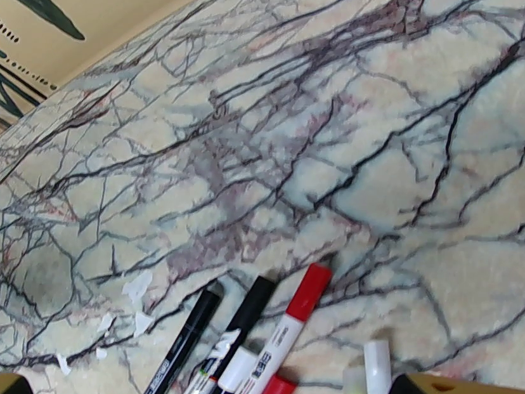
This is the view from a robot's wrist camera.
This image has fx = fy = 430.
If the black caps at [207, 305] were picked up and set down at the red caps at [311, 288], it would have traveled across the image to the right.
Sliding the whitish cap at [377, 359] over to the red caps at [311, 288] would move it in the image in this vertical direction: up.
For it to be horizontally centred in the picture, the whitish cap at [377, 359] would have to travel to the left.
